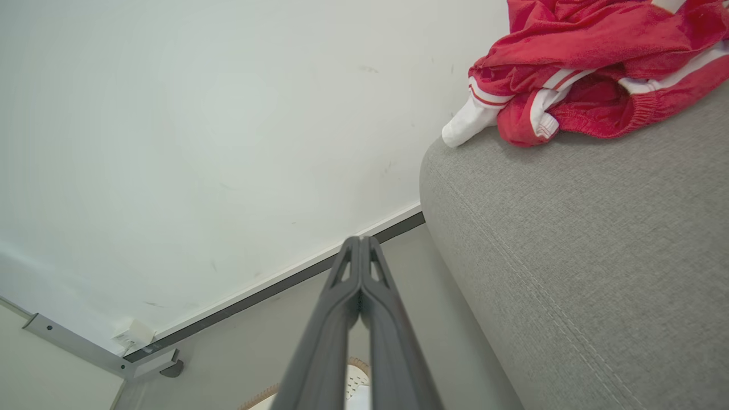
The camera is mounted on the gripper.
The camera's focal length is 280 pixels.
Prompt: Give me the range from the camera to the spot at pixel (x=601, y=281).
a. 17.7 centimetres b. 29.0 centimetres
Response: a

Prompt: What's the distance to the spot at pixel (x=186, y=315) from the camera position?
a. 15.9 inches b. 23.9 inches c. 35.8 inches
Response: c

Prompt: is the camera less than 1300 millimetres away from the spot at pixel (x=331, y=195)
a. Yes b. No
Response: a

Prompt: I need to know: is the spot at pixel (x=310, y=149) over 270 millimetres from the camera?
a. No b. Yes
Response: b

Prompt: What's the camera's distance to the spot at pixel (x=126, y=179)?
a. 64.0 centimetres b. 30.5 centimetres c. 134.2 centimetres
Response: a

